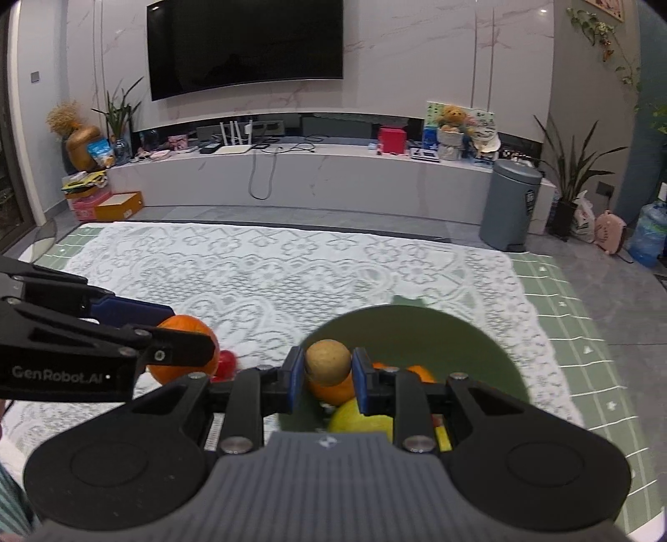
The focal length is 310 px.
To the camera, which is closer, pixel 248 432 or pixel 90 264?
pixel 248 432

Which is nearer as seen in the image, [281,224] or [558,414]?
[558,414]

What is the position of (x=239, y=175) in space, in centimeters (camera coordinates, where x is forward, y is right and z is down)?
(159.5, -49.0, -58.0)

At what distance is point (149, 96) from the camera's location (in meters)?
1.574

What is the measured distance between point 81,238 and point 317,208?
47.95 inches

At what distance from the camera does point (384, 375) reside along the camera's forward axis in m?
0.106

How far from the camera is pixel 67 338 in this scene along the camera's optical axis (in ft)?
0.255

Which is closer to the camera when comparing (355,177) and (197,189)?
(355,177)

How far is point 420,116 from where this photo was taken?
149.9 cm

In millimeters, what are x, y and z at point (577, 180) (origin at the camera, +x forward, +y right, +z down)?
(1288, 1417, -575)

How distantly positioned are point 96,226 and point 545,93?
84.71 inches

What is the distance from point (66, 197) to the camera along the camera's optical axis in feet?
5.331

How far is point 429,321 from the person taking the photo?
0.281m

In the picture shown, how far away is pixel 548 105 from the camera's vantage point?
1.252 m

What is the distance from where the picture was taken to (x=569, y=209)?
136.9cm

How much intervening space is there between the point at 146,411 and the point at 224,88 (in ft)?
6.449

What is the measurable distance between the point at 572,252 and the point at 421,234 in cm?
93.4
